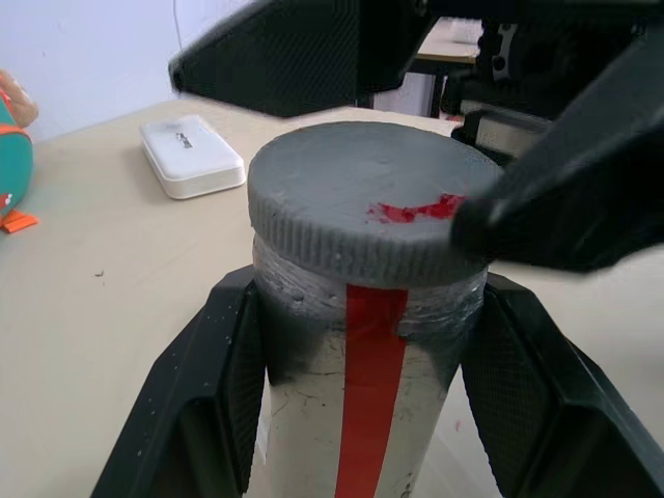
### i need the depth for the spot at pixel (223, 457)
Around 6.3 centimetres

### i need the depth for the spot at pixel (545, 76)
Around 9.9 centimetres

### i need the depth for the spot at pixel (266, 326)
Around 7.9 centimetres

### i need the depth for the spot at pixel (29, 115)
Around 46.1 centimetres

